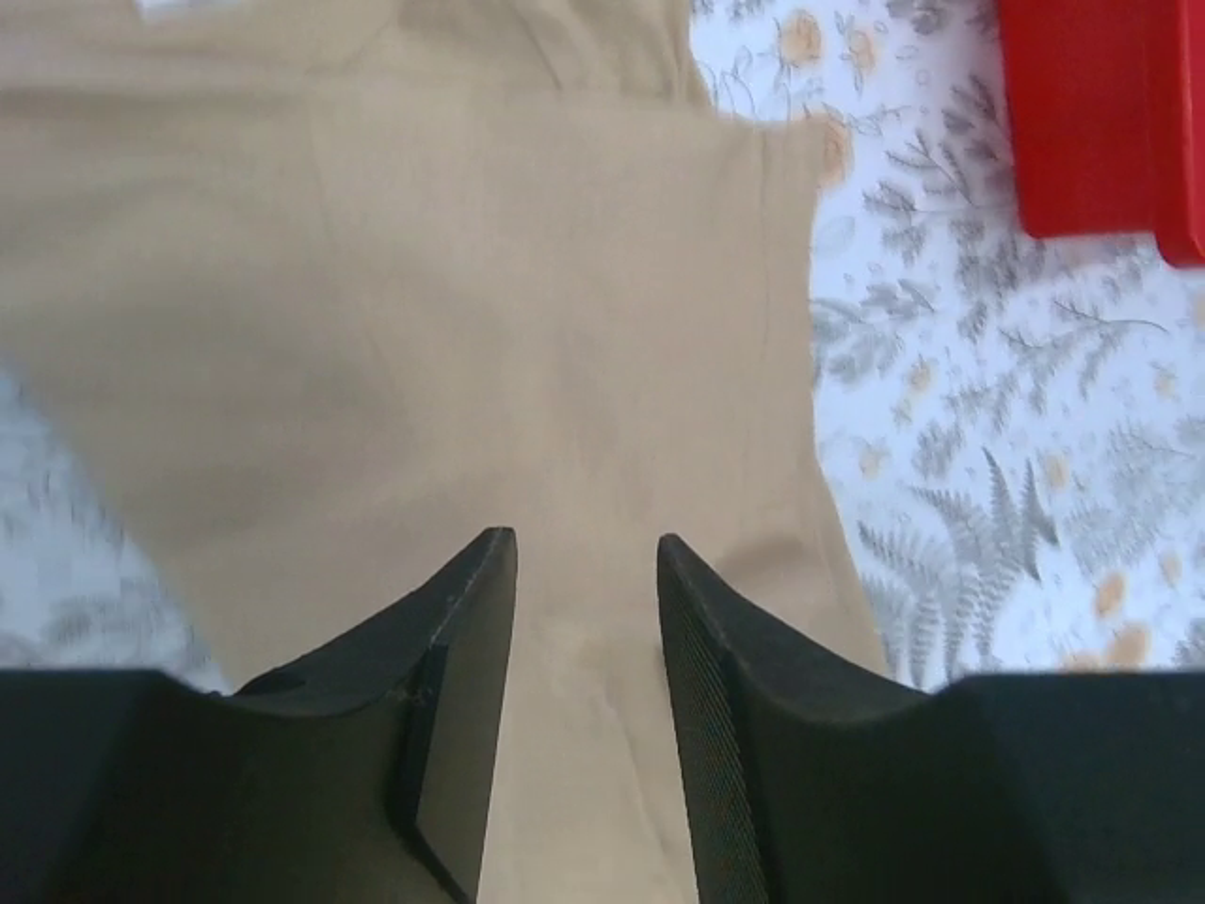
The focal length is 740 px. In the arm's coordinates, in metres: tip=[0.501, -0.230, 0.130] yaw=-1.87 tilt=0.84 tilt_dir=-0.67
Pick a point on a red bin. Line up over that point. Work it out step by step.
Red bin: pixel (1102, 74)
Spot straight below the gripper: (468, 479)
Error right in the picture ≈ 0.210 m
Error up in the picture ≈ 0.138 m
Picture right, in the arm's axes = (cos(yaw), sin(yaw)) = (cos(-1.87), sin(-1.87)) = (-0.295, -0.956)
Picture up, in the arm's axes = (-sin(yaw), cos(yaw)) = (0.956, -0.295)
Move = error right × picture right + error up × picture up = 0.210 × (-0.295, -0.956) + 0.138 × (0.956, -0.295) = (0.070, -0.241) m
Goal = tip + move = (0.501, -0.230) + (0.070, -0.241) = (0.571, -0.471) m
Distance to move = √(0.070² + (-0.241)²) = 0.251 m
Lined up before the move (within 0.02 m)? 0.251 ≥ 0.02, so no
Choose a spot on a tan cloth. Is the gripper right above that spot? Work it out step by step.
Tan cloth: pixel (373, 281)
Spot straight below the gripper: (468, 479)
Error right in the picture ≈ -0.029 m
Error up in the picture ≈ 0.063 m
Picture right, in the arm's axes = (cos(yaw), sin(yaw)) = (cos(-1.87), sin(-1.87)) = (-0.295, -0.956)
Picture up, in the arm's axes = (-sin(yaw), cos(yaw)) = (0.956, -0.295)
Move = error right × picture right + error up × picture up = -0.029 × (-0.295, -0.956) + 0.063 × (0.956, -0.295) = (0.069, 0.009) m
Goal = tip + move = (0.501, -0.230) + (0.069, 0.009) = (0.570, -0.221) m
Distance to move = √(0.069² + 0.009²) = 0.070 m
Lined up (within 0.02 m)? 0.070 ≥ 0.02, so no
